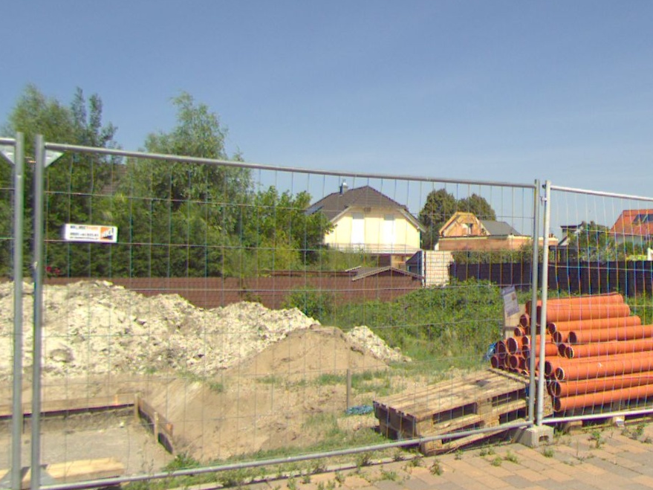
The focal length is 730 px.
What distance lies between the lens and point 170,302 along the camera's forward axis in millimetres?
26336

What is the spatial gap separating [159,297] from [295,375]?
944 cm

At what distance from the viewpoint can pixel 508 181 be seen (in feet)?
17.6

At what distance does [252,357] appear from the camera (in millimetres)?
20379

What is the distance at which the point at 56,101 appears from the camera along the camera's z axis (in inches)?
1535

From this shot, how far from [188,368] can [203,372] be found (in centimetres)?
78

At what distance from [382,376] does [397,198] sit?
42.2m

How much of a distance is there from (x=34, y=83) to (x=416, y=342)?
25107mm

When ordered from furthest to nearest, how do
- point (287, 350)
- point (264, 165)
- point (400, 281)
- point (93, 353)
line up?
1. point (400, 281)
2. point (93, 353)
3. point (287, 350)
4. point (264, 165)

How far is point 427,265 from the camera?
125 ft

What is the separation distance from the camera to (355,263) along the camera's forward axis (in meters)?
38.4

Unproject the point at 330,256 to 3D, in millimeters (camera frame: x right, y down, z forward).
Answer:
(371, 616, 41994)

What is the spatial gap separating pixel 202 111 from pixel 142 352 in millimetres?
16415

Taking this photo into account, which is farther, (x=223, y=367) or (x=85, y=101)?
(x=85, y=101)

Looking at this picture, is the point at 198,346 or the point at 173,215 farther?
the point at 173,215

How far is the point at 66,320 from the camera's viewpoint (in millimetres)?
23821

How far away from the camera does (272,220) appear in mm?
42194

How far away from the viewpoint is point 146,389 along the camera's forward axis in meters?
21.6

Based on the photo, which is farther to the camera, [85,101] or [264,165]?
[85,101]

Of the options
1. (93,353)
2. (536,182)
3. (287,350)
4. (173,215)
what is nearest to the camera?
(536,182)

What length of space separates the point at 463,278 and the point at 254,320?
13.2 metres

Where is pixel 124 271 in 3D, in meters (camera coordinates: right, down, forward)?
(-8.34, 1.06, 32.54)

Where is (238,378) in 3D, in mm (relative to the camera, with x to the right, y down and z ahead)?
(-2112, 3159, 18505)
